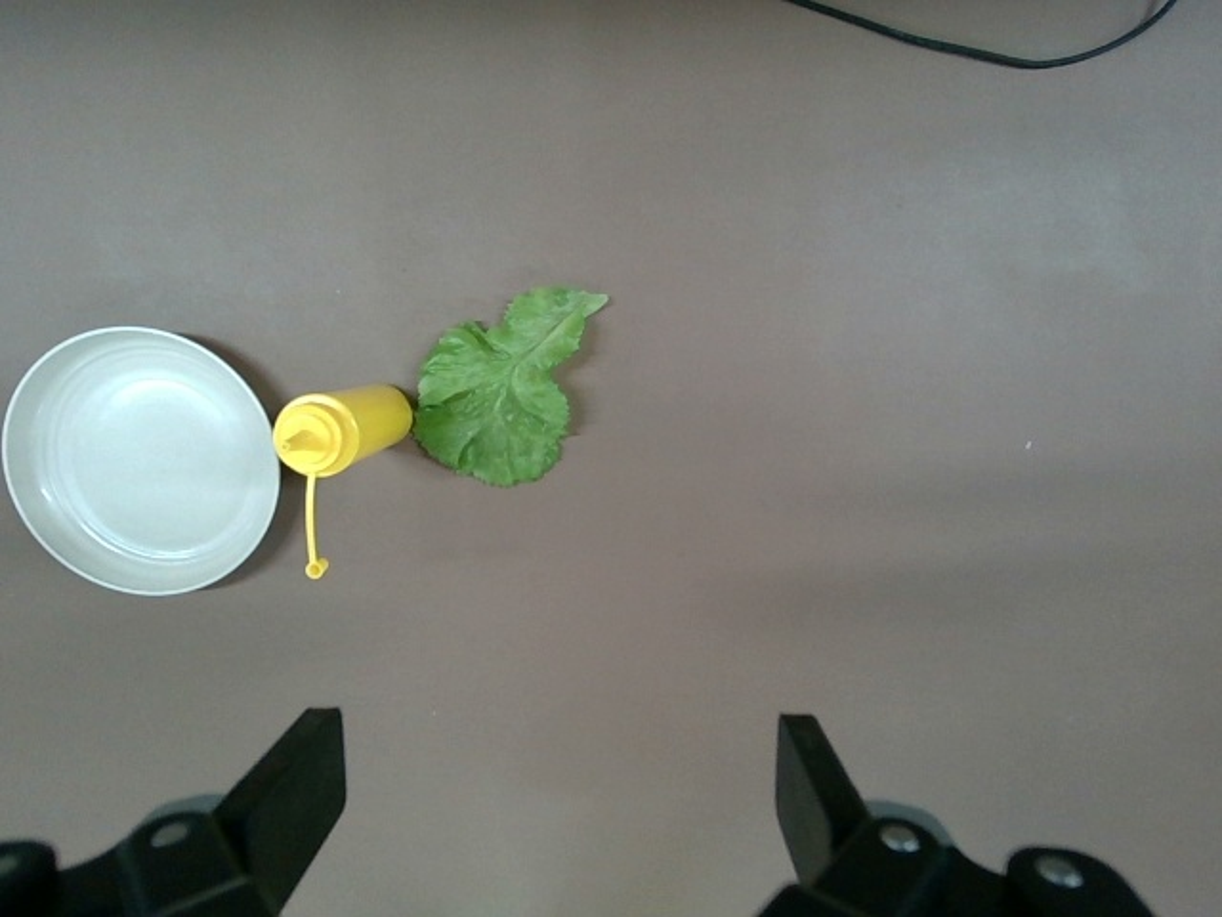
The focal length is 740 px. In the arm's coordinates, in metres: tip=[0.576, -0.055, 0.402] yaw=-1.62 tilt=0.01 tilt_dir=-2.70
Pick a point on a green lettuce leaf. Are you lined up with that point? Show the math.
Green lettuce leaf: at (493, 409)
Spot straight below the gripper: (593, 473)
Offset right in the picture ≈ -0.071 m
Offset up in the picture ≈ 0.050 m
Picture right, in the arm's axes = (cos(yaw), sin(yaw)) = (cos(-1.62), sin(-1.62)) = (-0.049, -0.999)
Picture up, in the arm's axes = (-sin(yaw), cos(yaw)) = (0.999, -0.049)
Move = offset right × picture right + offset up × picture up = -0.071 × (-0.049, -0.999) + 0.050 × (0.999, -0.049) = (0.053, 0.068) m
Goal = tip + move = (0.576, -0.055) + (0.053, 0.068) = (0.629, 0.013) m
Distance to move = √(0.053² + 0.068²) = 0.086 m
Lined up (within 0.02 m)? 0.086 ≥ 0.02, so no
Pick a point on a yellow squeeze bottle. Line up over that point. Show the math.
Yellow squeeze bottle: at (329, 430)
Spot straight below the gripper: (593, 473)
Offset right in the picture ≈ -0.141 m
Offset up in the picture ≈ 0.047 m
Picture right, in the arm's axes = (cos(yaw), sin(yaw)) = (cos(-1.62), sin(-1.62)) = (-0.049, -0.999)
Picture up, in the arm's axes = (-sin(yaw), cos(yaw)) = (0.999, -0.049)
Move = offset right × picture right + offset up × picture up = -0.141 × (-0.049, -0.999) + 0.047 × (0.999, -0.049) = (0.054, 0.139) m
Goal = tip + move = (0.576, -0.055) + (0.054, 0.139) = (0.630, 0.084) m
Distance to move = √(0.054² + 0.139²) = 0.149 m
Lined up before moving (within 0.02 m)? 0.149 ≥ 0.02, so no
